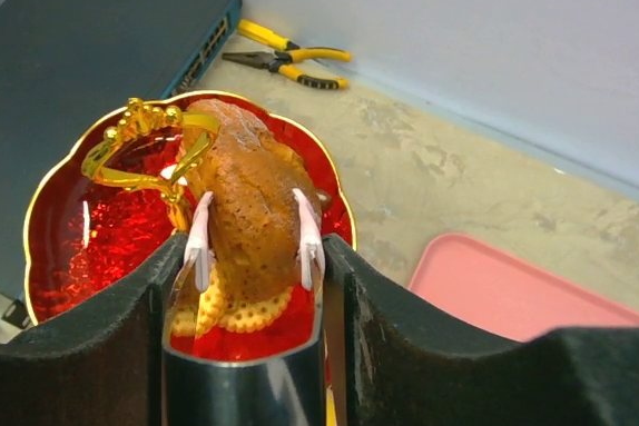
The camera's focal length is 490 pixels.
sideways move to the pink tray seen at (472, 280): Right: 20.3 cm.
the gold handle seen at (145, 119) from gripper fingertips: 5.3 cm.
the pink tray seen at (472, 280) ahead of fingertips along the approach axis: 14.0 cm.
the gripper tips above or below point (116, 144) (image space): Below.
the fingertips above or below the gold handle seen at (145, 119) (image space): Below.
